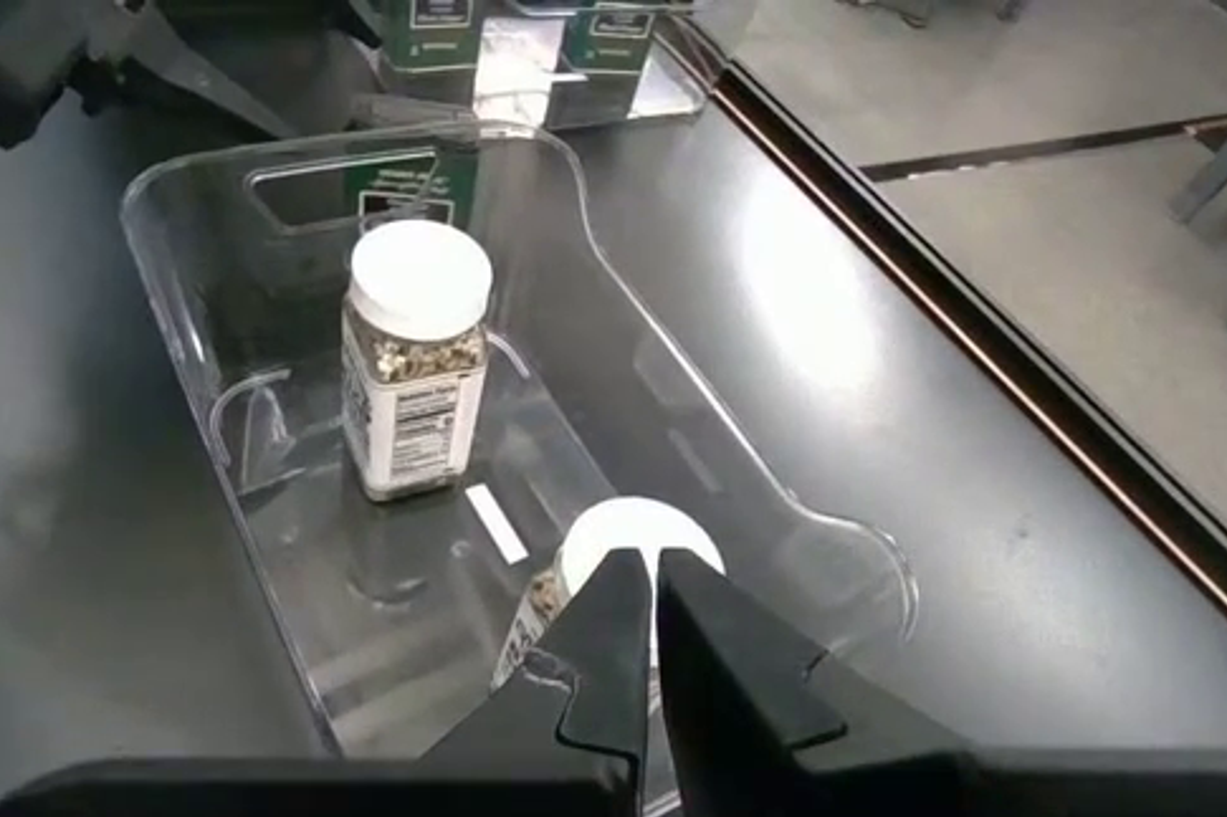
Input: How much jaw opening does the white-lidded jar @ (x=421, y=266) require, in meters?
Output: 0.049 m
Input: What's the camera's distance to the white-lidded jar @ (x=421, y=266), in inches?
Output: 10.6 in
